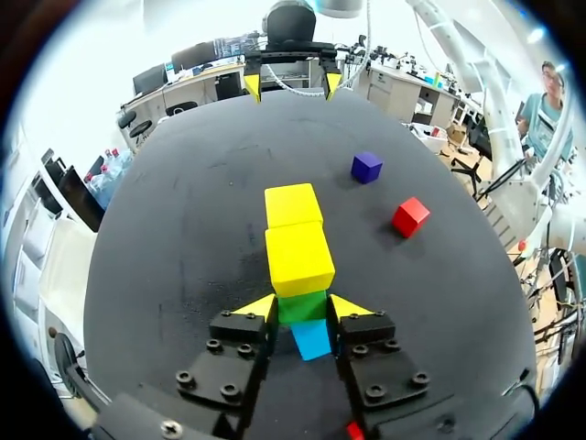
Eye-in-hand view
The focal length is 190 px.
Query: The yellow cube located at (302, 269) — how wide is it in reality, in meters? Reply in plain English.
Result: Maybe 0.029 meters.
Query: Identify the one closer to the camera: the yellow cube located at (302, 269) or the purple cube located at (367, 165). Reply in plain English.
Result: The yellow cube.
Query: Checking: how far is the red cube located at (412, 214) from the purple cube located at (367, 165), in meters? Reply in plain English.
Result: It's about 0.089 meters.
